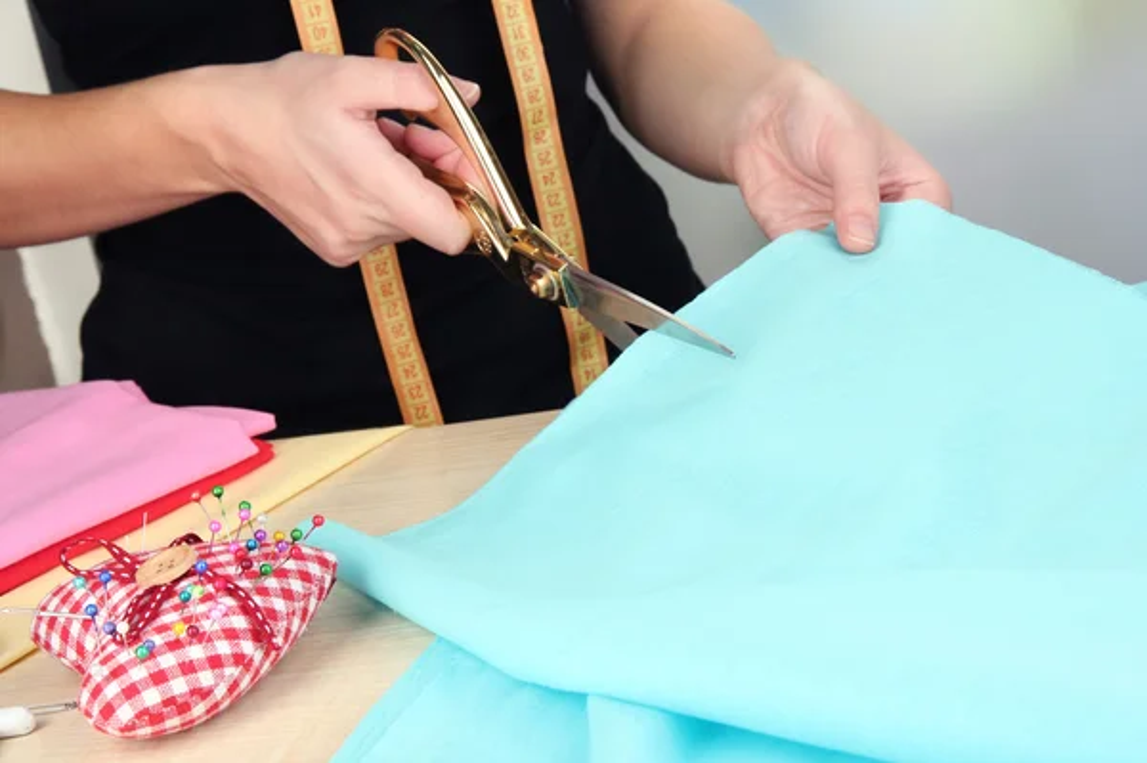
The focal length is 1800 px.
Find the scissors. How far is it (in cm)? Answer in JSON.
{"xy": [517, 228], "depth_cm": 87.0}
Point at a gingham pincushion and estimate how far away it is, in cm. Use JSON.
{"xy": [182, 630], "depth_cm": 70.4}
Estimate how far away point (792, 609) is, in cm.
66.5
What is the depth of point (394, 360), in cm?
115.3
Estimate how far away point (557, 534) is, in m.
0.779
